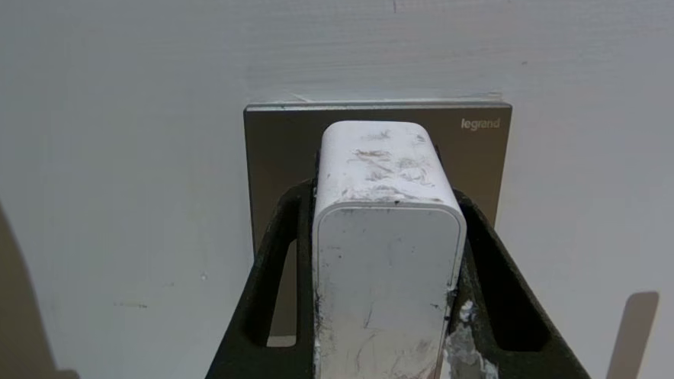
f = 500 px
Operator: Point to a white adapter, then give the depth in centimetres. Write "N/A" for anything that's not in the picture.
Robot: (386, 284), 10.1 centimeters
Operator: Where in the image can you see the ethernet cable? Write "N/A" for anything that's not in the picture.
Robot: N/A
